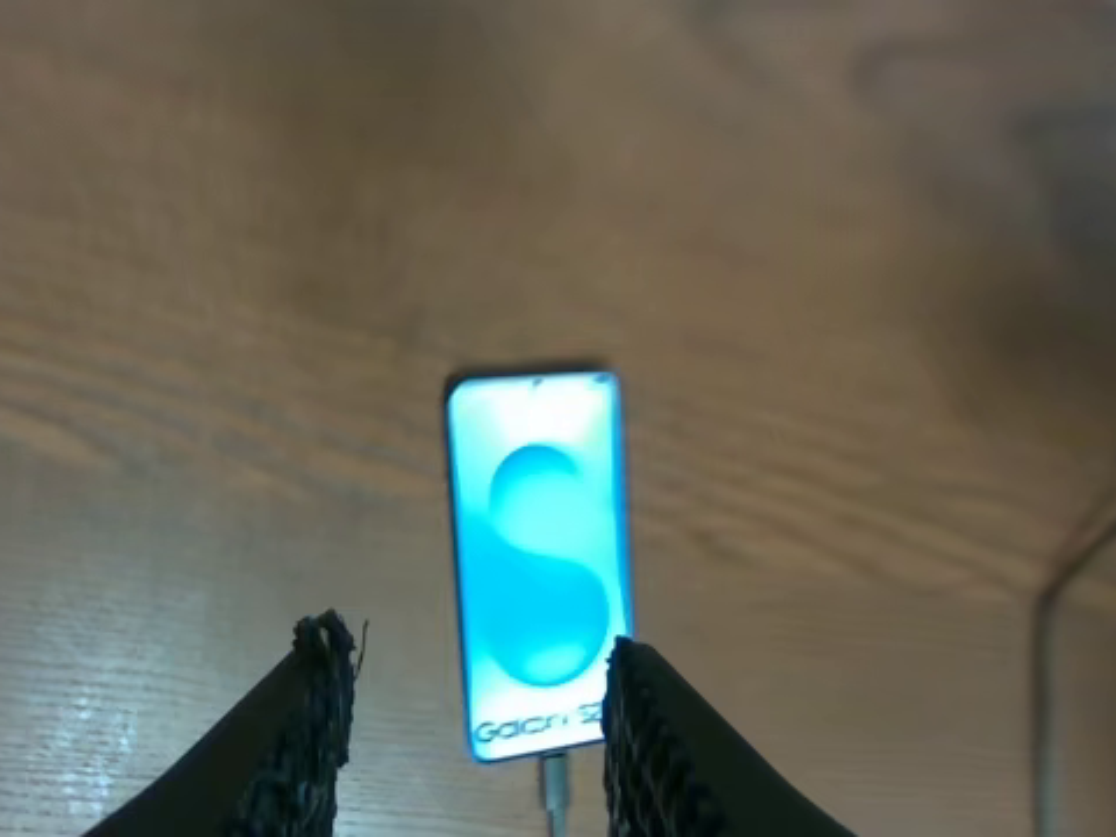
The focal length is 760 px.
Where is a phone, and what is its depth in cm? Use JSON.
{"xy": [531, 419], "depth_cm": 31.5}
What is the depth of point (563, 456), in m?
0.319
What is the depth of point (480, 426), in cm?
30.9
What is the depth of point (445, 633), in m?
0.313
